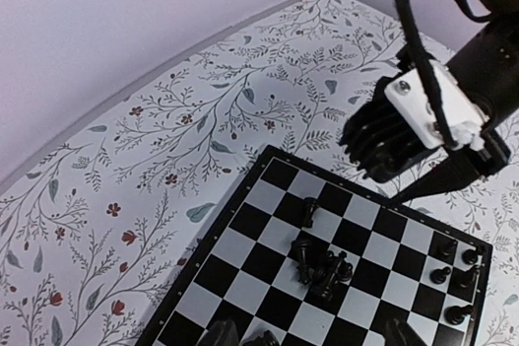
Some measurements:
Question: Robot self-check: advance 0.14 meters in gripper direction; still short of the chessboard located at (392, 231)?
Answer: Yes.

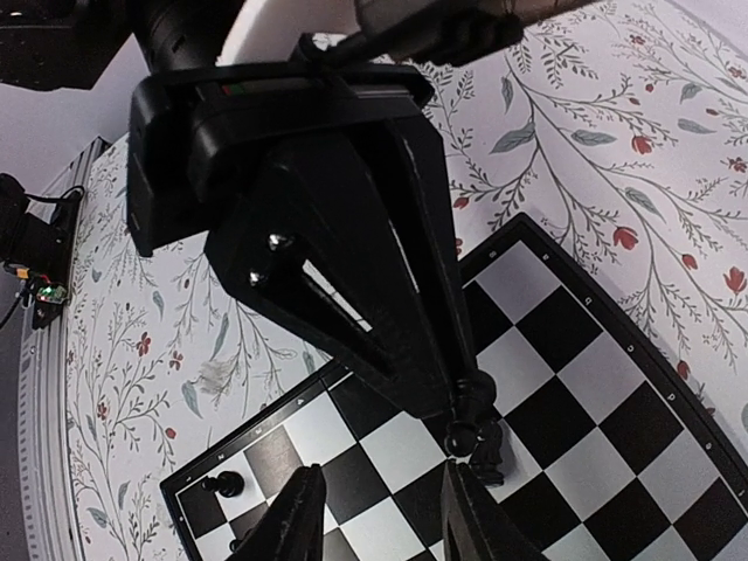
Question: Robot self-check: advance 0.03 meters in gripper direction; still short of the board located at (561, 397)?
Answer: Yes.

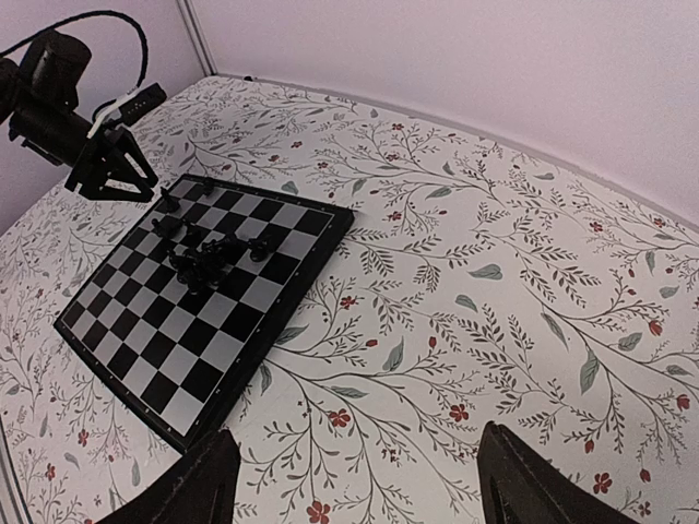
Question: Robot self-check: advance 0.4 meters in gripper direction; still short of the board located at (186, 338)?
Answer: No.

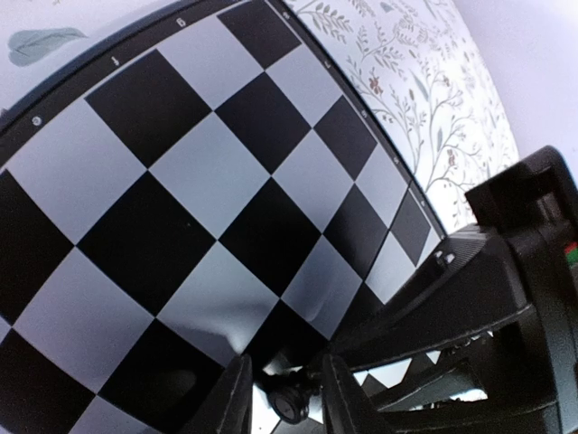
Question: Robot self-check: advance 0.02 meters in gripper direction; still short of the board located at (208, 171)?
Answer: Yes.

